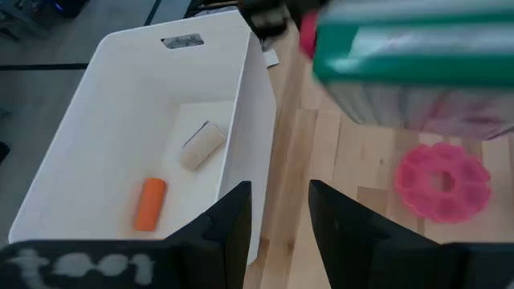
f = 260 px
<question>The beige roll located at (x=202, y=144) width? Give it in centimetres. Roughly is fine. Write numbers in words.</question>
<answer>Five centimetres</answer>
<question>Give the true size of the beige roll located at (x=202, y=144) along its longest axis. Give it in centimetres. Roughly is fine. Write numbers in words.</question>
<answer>Eleven centimetres</answer>
